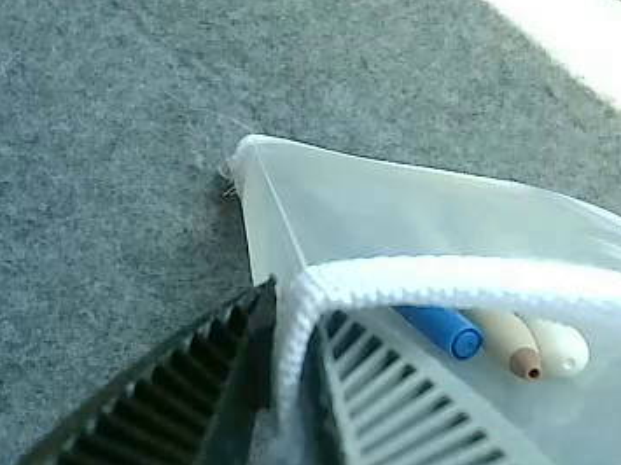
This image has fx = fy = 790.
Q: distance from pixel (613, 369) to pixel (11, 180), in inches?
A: 9.2
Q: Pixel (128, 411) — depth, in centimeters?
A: 10.5
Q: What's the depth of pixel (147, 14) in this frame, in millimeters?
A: 329
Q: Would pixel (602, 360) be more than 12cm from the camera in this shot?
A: Yes
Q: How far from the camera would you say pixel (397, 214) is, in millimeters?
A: 291
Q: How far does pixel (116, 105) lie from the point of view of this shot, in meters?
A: 0.318
